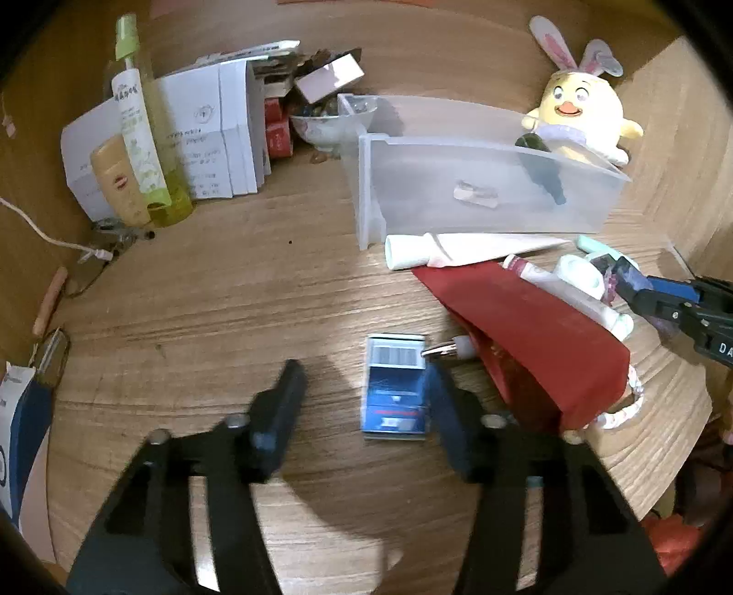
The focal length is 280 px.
Q: How far back from the lens is the spot at (456, 414) (inches)? Roughly is fine. Answer in JSON.
A: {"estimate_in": 3}
Q: What depth would a depth sensor at the camera report for the spot at (413, 219) (inches)? Roughly is fine. Answer in JSON.
A: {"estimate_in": 7}
Q: Tell me how far into the scene the spot at (478, 432) sits, measured from the camera. (in inches) Roughly is fine. Answer in JSON.
A: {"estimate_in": 3}
